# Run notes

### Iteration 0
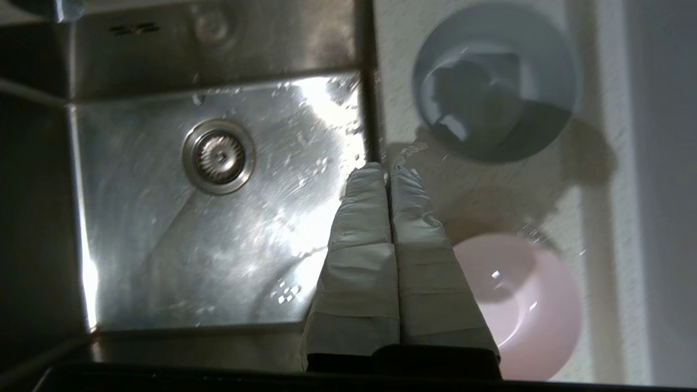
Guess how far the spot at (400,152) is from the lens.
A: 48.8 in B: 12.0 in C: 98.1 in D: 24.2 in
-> B
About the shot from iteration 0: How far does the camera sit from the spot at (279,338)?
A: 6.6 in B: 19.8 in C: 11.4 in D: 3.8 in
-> B

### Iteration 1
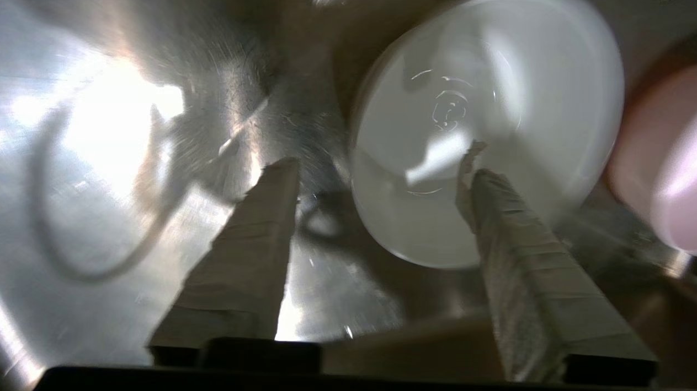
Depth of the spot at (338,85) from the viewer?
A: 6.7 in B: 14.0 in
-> A

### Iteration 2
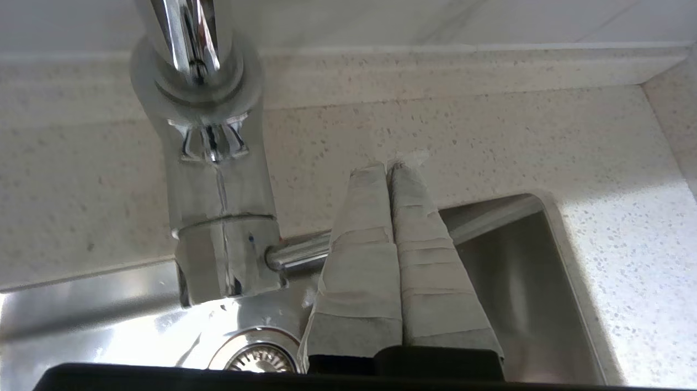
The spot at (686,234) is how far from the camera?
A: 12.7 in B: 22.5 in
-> A
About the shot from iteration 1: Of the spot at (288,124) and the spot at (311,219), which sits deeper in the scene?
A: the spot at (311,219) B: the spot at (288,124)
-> A
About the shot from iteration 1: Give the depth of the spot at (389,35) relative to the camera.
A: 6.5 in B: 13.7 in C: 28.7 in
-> A
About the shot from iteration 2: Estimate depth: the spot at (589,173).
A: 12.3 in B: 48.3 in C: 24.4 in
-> A
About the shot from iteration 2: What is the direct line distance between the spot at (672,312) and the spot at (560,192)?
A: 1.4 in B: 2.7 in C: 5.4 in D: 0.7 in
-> C
